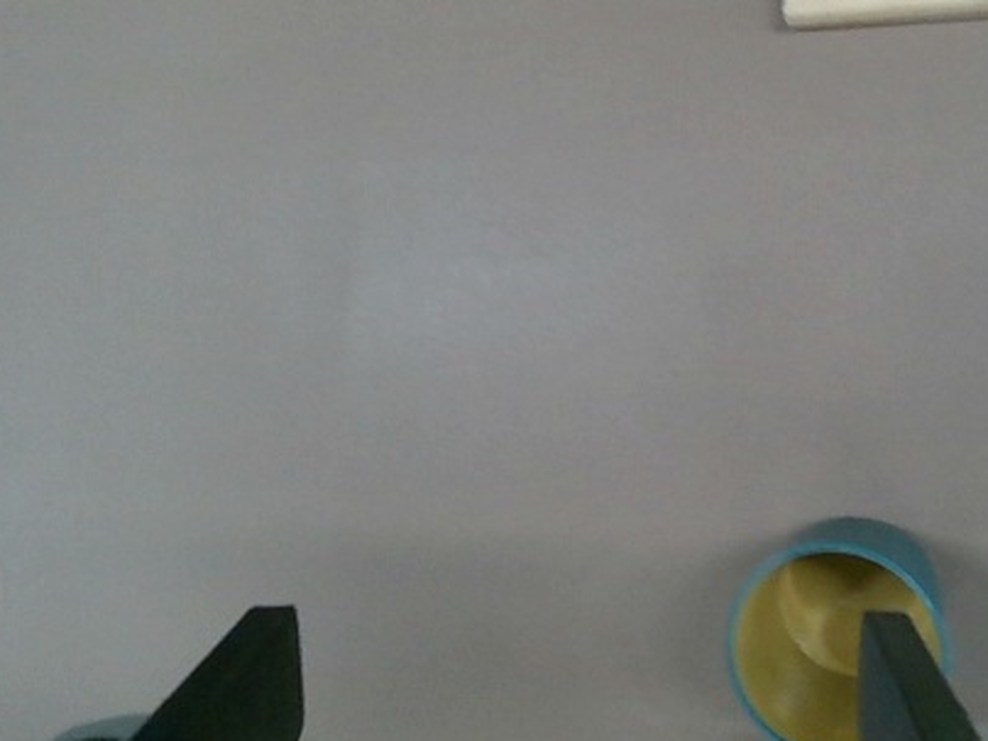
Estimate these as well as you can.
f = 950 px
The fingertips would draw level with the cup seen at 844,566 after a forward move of 0.266 m.
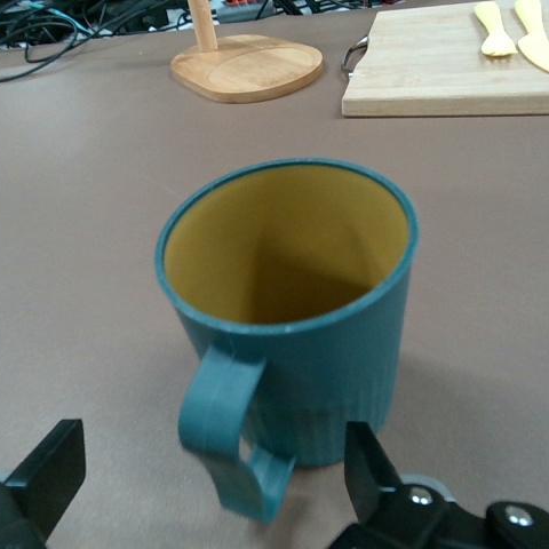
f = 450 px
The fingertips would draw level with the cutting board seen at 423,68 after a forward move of 0.253 m.
